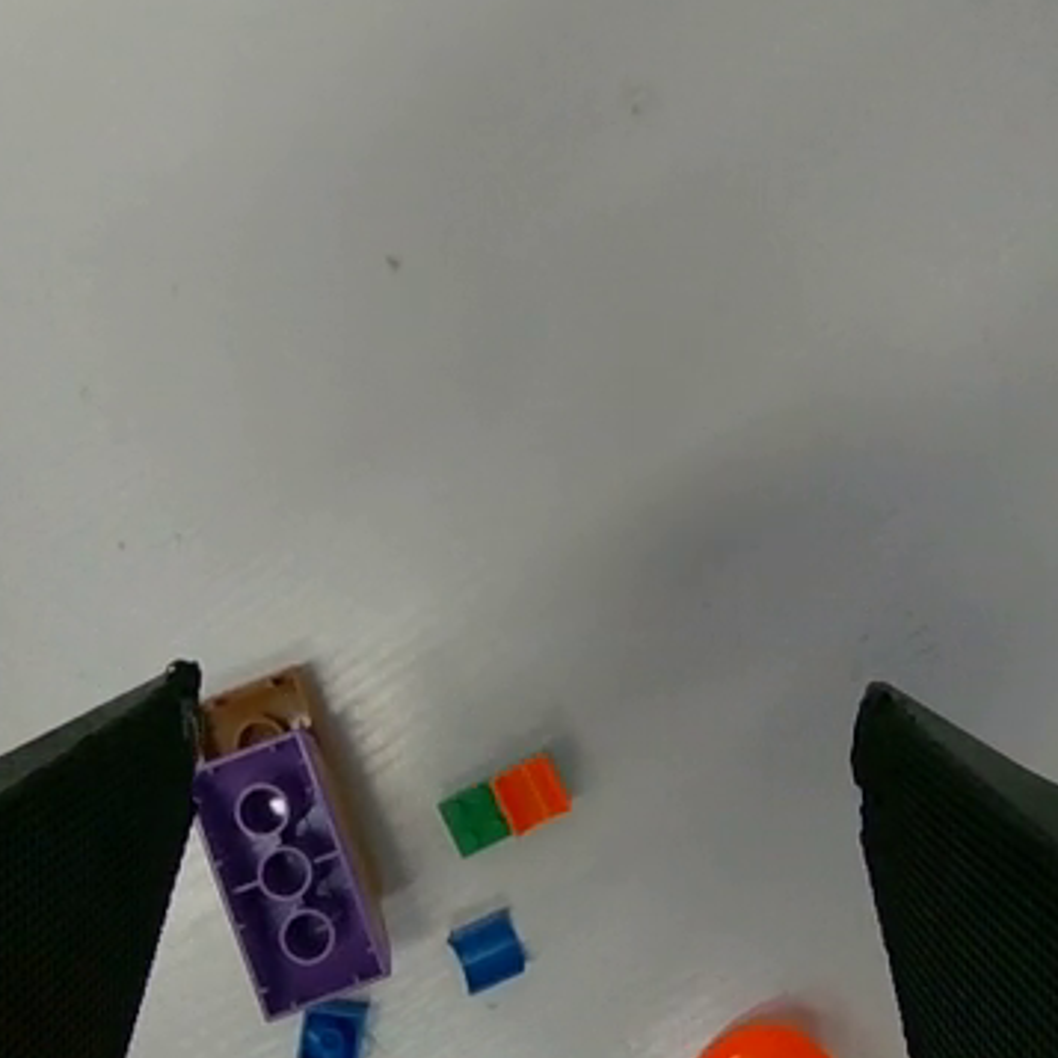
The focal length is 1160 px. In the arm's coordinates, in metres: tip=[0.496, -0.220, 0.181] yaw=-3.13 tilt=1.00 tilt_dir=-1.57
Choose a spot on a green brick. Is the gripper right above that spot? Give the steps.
Green brick: pixel (475, 819)
Going straight down, the gripper lands at: (544, 695)
Error right in the picture ≈ -0.017 m
Error up in the picture ≈ -0.033 m
Picture right, in the arm's axes = (cos(yaw), sin(yaw)) = (cos(-3.13), sin(-3.13)) = (-1.000, -0.012)
Picture up, in the arm's axes = (-sin(yaw), cos(yaw)) = (0.012, -1.000)
Move = error right × picture right + error up × picture up = -0.017 × (-1.000, -0.012) + (-0.033) × (0.012, -1.000) = (0.017, 0.033) m
New position = tip + move = (0.496, -0.220) + (0.017, 0.033) = (0.513, -0.187) m
Length of the move = √(0.017² + 0.033²) = 0.037 m
Lined up (within 0.02 m)? 0.037 ≥ 0.02, so no
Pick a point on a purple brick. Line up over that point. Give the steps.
Purple brick: pixel (285, 863)
Going straight down, the gripper lands at: (544, 695)
Error right in the picture ≈ -0.062 m
Error up in the picture ≈ -0.042 m
Picture right, in the arm's axes = (cos(yaw), sin(yaw)) = (cos(-3.13), sin(-3.13)) = (-1.000, -0.012)
Picture up, in the arm's axes = (-sin(yaw), cos(yaw)) = (0.012, -1.000)
Move = error right × picture right + error up × picture up = -0.062 × (-1.000, -0.012) + (-0.042) × (0.012, -1.000) = (0.061, 0.043) m
New position = tip + move = (0.496, -0.220) + (0.061, 0.043) = (0.557, -0.177) m
Length of the move = √(0.061² + 0.043²) = 0.075 m
Lined up already (within 0.02 m)? 0.075 ≥ 0.02, so no
